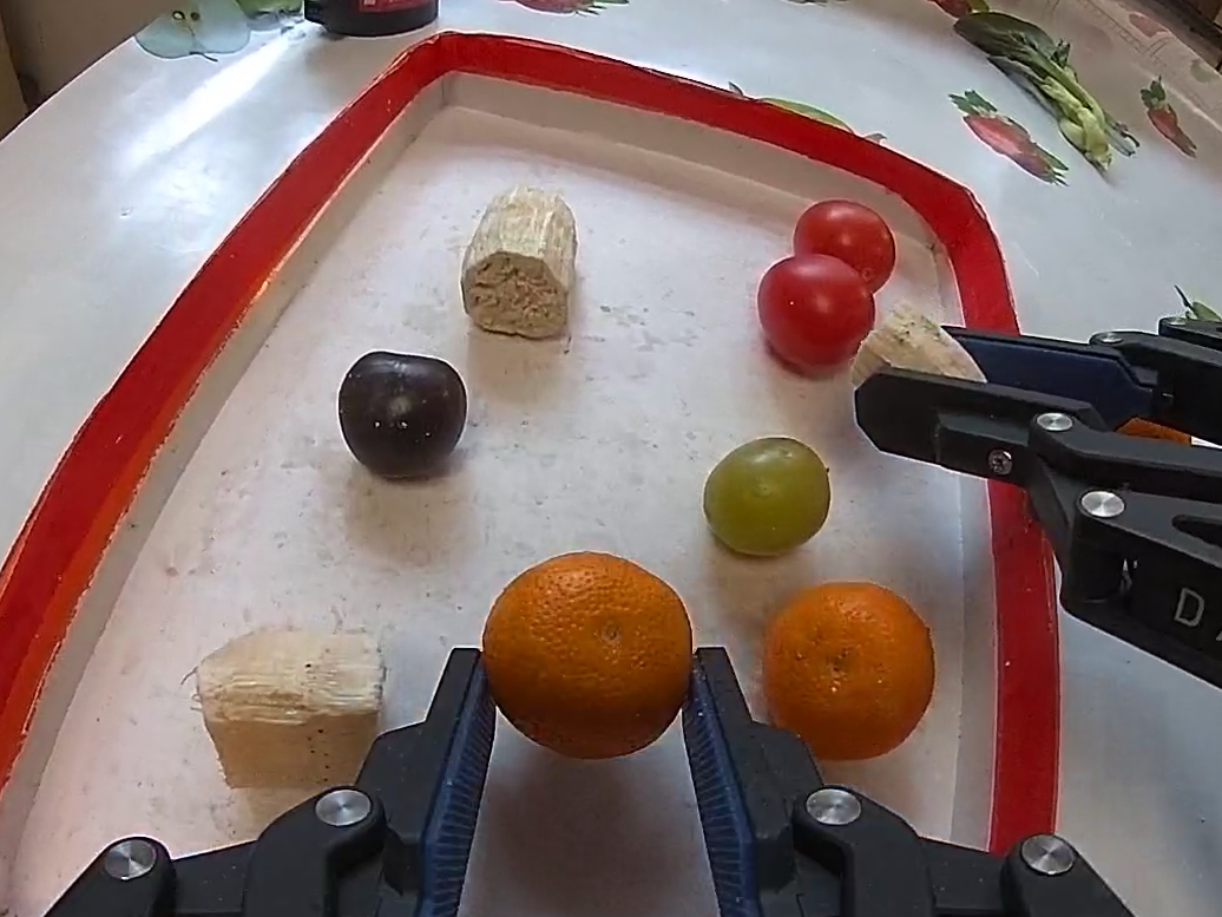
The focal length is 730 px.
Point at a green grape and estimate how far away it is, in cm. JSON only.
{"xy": [767, 496], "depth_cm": 14.7}
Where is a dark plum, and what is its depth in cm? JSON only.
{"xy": [401, 413], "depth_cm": 14.4}
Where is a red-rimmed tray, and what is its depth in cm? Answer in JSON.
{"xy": [434, 63], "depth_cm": 22.1}
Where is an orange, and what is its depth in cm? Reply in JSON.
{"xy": [587, 653], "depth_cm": 10.5}
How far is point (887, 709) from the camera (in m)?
0.120
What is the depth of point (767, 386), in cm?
19.0
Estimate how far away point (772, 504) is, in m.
0.147
